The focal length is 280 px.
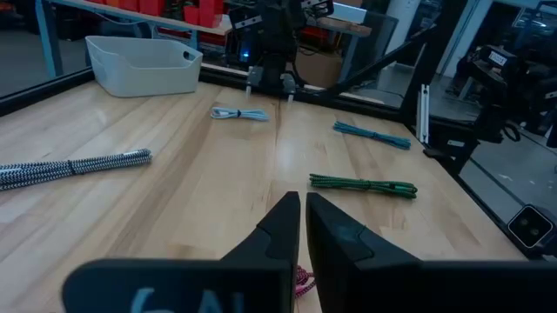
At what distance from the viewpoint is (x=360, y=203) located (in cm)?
38.7

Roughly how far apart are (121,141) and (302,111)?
393 millimetres

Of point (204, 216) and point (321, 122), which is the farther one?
point (321, 122)

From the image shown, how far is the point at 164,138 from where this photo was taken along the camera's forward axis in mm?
429

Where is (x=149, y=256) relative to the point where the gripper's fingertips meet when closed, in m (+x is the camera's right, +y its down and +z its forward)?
(-0.126, 0.068, 0.138)

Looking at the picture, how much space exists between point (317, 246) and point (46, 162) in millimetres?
348

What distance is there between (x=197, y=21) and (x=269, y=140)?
188.3 centimetres

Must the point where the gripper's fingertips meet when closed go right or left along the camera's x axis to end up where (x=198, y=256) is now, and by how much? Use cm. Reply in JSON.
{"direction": "left", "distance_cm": 8.5}

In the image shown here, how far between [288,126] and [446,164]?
0.332 metres

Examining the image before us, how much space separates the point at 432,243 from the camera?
0.343 metres

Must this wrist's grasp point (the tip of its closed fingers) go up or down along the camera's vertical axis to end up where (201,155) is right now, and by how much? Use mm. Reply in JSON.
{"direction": "up", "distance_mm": 25}

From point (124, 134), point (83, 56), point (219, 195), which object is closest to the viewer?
point (219, 195)

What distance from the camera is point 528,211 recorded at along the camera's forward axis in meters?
0.368

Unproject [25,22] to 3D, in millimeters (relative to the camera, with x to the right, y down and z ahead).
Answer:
(-3192, -1717, 3503)

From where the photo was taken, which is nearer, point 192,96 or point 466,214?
point 466,214

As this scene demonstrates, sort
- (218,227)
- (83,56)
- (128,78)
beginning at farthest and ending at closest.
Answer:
(83,56) > (128,78) > (218,227)

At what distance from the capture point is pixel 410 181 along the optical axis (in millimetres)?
472

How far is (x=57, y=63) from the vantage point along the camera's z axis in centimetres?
249.0

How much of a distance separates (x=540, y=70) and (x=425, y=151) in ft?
1.019

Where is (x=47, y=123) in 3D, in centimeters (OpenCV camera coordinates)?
(-33.5, -5.0, 40.0)

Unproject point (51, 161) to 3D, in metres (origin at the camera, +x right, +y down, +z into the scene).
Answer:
(-0.271, 0.003, 0.331)

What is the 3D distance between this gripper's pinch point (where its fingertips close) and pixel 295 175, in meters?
0.307

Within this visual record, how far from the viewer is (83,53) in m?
3.267

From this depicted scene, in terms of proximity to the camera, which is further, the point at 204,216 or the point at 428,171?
the point at 428,171

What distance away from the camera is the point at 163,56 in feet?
2.176

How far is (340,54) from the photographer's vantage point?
7.773ft
